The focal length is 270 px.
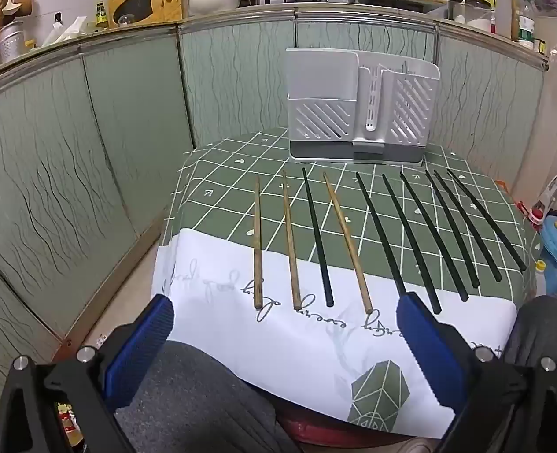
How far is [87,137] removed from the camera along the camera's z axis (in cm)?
56.2

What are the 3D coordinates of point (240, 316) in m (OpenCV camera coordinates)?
(-0.034, 0.080, 0.231)

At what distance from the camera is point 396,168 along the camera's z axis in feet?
1.355

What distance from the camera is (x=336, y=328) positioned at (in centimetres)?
21.4

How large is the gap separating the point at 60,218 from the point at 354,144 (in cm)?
69.3

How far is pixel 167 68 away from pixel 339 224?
2.882ft

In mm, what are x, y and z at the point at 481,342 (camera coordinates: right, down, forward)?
(188, 109, 182)

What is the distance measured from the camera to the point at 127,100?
26.29 inches

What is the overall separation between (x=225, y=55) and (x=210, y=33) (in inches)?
4.23

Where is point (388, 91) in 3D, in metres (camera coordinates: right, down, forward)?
(0.162, -0.201, 0.343)

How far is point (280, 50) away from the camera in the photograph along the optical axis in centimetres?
74.3

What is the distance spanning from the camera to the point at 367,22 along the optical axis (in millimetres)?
608

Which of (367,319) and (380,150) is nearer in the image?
(367,319)

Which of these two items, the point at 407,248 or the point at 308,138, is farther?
the point at 308,138

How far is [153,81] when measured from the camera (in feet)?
2.461

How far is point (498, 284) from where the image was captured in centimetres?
22.4

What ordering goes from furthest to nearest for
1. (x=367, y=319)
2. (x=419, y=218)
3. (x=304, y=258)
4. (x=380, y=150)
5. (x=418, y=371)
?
(x=380, y=150) > (x=419, y=218) > (x=304, y=258) > (x=367, y=319) > (x=418, y=371)

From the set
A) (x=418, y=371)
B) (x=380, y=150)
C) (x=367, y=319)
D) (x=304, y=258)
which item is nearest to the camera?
(x=418, y=371)

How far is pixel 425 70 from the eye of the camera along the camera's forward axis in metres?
0.350

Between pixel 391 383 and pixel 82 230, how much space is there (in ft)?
2.519

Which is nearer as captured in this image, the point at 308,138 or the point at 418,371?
the point at 418,371

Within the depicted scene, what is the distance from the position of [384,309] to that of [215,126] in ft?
3.159

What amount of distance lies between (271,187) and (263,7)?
2.299 feet
